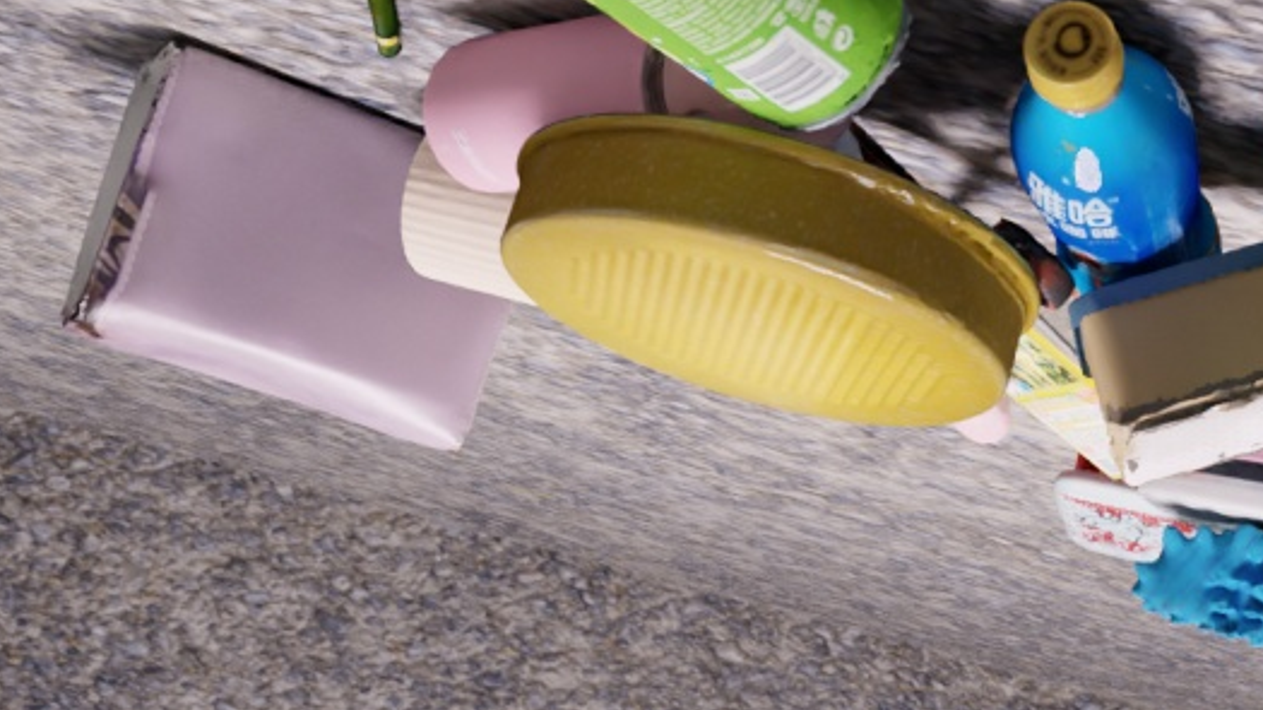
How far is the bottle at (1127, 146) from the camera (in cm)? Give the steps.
Edges: (1066, 0), (1144, 273)
True span parallel to the image plane ≈ 10.2 cm
Span in the image = √((1144 − 1066)² + (273 − 0)²) = 284 px
Focal length ≈ 2210 px
Depth = focal length × true span ÷ span in the image = 2210 × 10.2 ÷ 284 = 79.4 cm
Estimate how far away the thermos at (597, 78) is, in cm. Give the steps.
Edges: (437, 161), (712, 86)
True span parallel to the image plane ≈ 10.9 cm
Span in the image = √((712 − 437)² + (161 − 86)²) = 285 px
Depth = focal length × true span ÷ span in the image = 2210 × 10.9 ÷ 285 = 84.5 cm
